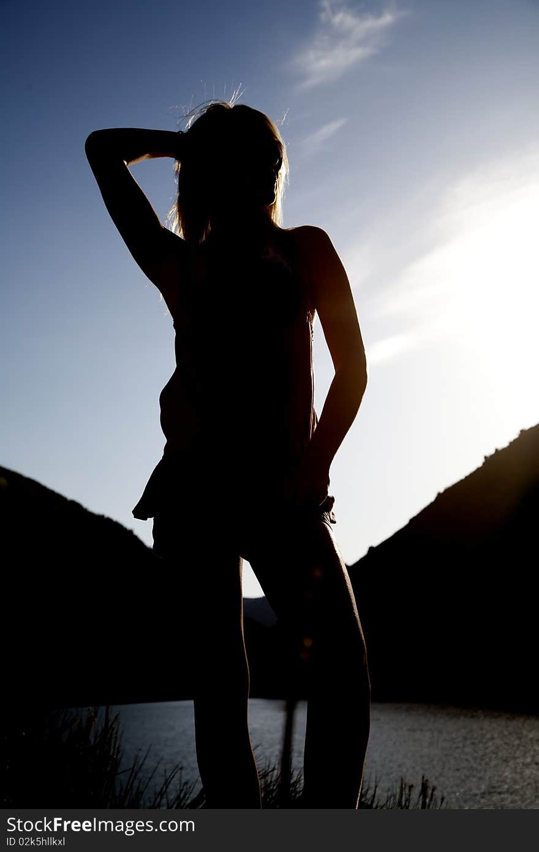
The breadth of the silhouetted woman at (248, 439) is about 14.1 in.
The distance from the sleeveless top at (237, 380) to the silhouetted woman at (248, 439) is 4.8 in.
